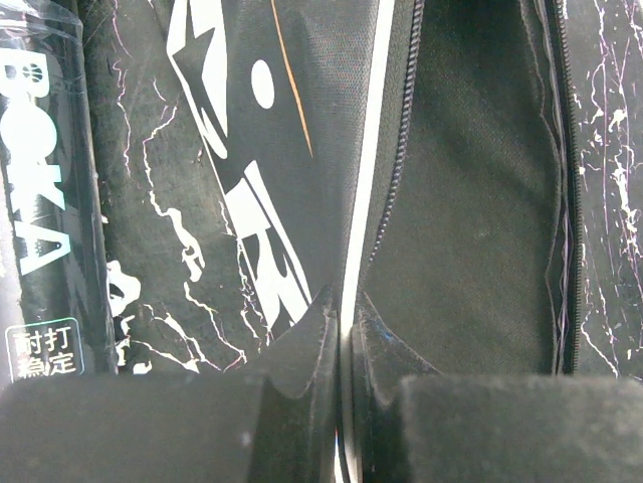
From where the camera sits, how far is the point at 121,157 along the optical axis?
11.75 inches

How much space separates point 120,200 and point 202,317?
0.316 feet

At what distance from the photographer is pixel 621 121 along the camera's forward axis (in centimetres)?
34.1

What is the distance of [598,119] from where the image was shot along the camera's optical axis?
0.337 meters

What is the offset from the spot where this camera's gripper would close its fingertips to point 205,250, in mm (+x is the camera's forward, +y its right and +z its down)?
(160, -88, -13)

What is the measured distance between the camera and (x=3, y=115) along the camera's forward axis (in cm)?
24.2

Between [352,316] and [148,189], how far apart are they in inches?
9.18

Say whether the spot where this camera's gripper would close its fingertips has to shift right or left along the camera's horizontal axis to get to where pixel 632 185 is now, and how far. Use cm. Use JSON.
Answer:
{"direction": "right", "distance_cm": 25.3}

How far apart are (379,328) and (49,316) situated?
0.690 ft

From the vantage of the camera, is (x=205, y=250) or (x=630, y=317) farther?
(x=630, y=317)

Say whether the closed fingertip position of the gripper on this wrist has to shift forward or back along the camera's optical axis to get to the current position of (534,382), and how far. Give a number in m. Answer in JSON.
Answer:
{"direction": "back", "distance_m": 0.117}

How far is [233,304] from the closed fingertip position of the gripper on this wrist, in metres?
0.181

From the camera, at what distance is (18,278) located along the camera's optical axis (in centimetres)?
23.8

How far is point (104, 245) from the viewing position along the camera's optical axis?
301 mm

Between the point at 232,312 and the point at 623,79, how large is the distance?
1.182ft

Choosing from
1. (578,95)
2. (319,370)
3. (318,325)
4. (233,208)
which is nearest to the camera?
(319,370)

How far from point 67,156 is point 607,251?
0.396 meters

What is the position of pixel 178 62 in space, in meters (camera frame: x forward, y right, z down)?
(0.299, -0.095, -0.120)

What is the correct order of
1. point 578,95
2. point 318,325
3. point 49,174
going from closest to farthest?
point 318,325 → point 49,174 → point 578,95

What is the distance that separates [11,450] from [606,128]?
0.413m

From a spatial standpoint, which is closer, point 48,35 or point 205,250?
point 48,35

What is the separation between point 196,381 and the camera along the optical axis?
34 millimetres

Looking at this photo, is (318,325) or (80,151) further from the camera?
(80,151)

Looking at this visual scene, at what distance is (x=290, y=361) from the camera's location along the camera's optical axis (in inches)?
3.34

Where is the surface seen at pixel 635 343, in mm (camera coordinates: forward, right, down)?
(356, 273, 89)

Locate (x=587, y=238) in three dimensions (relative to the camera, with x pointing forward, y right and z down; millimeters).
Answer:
(344, 220, -2)

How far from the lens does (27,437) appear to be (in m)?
0.032
